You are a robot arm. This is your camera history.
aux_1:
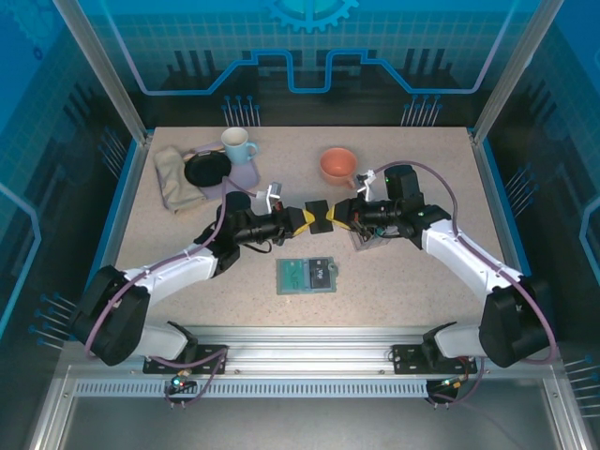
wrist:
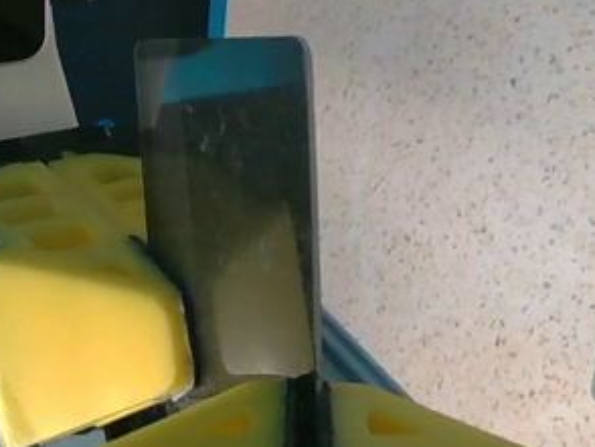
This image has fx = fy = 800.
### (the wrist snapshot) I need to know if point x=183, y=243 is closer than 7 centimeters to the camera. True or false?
False.

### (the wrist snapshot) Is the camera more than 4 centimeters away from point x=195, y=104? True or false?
True.

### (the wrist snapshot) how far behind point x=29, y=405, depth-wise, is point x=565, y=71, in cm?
About 20.3 centimeters.

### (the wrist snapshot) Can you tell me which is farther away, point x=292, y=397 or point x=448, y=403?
Point x=448, y=403.

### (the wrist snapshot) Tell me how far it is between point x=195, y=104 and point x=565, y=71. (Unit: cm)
About 26.5 centimeters.

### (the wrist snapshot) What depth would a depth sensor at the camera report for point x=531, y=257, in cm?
About 36.2 centimeters.

